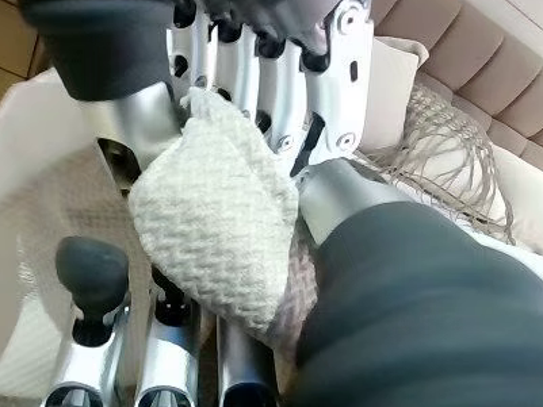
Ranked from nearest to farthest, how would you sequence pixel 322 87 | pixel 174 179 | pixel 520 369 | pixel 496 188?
pixel 520 369, pixel 174 179, pixel 322 87, pixel 496 188

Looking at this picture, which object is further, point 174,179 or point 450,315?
point 174,179

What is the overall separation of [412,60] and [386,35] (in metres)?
0.097

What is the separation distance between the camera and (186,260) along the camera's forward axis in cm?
8.2

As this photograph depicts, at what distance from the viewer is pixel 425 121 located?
3.686 ft

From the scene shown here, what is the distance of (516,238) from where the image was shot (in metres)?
1.190

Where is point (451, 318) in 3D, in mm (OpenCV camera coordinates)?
(23, 15, 58)

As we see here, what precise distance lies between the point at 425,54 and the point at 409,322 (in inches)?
51.97

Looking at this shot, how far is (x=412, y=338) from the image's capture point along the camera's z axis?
5.8 centimetres

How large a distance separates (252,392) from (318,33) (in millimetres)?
98

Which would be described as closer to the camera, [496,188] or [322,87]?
[322,87]

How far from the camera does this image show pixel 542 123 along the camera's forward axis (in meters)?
1.481

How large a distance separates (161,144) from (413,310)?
0.209 feet

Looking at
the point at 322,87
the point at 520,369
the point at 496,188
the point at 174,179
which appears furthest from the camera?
the point at 496,188

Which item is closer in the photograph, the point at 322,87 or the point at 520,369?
the point at 520,369

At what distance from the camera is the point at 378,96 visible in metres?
1.064

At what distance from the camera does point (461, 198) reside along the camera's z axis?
1.108m

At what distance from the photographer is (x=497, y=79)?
1.365m

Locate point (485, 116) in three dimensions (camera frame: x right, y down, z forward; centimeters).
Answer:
(64.9, -26.7, 142.2)

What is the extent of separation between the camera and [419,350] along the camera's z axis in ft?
0.187

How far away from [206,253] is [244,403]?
0.030 m

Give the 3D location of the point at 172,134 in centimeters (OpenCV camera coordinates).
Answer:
(-2.3, -1.7, 9.7)

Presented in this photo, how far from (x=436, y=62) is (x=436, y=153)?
36.1 centimetres
